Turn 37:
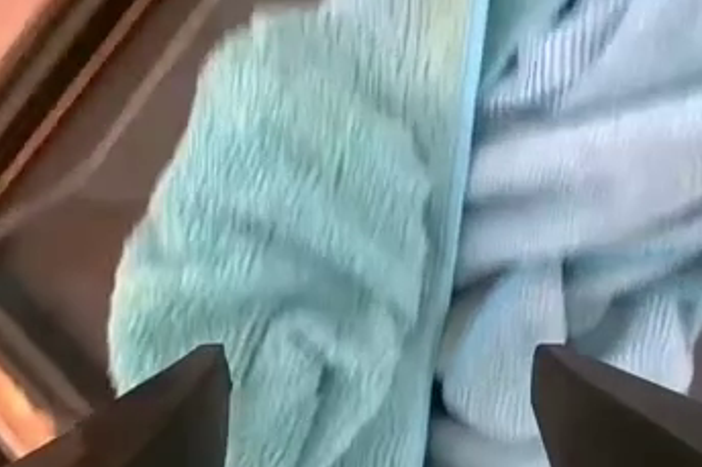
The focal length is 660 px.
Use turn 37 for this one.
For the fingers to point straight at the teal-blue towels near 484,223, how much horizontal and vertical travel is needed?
3.1 cm to the right, 0.9 cm up
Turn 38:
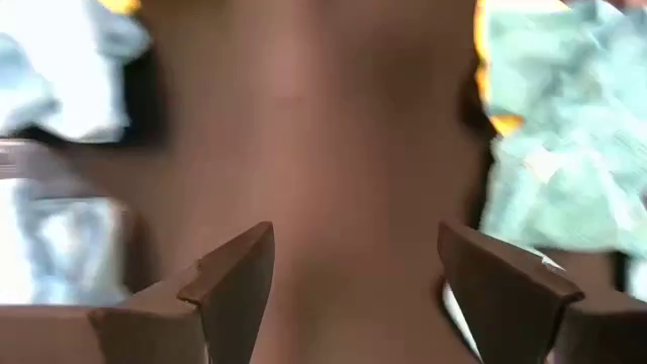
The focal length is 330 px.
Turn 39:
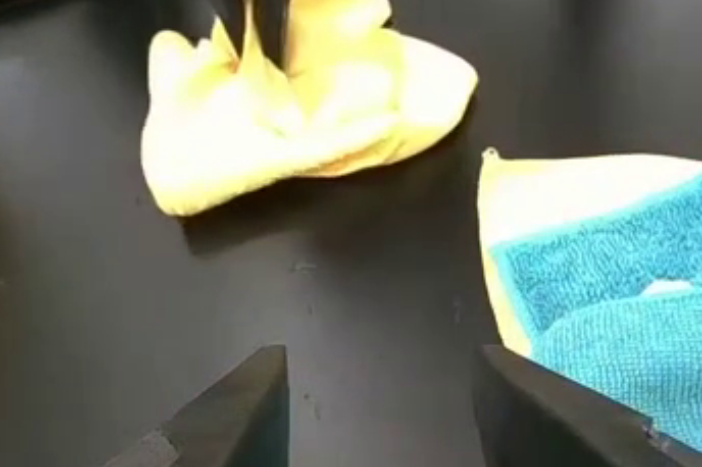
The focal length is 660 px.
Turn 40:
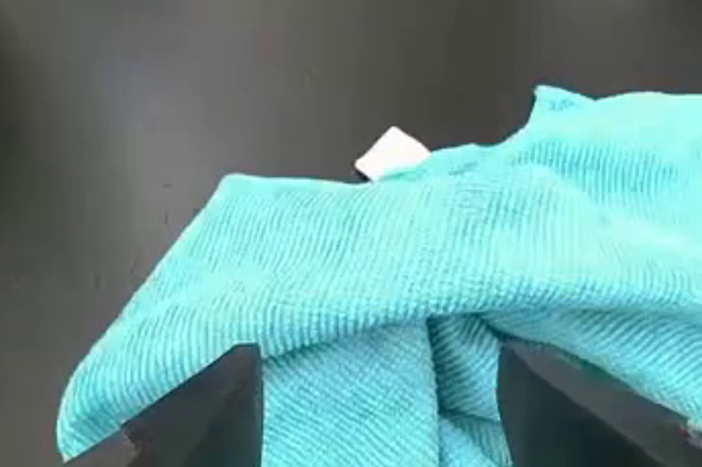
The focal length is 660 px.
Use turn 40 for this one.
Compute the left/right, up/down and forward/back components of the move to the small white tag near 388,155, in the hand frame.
1.1 cm to the right, 1.6 cm up, 12.6 cm forward
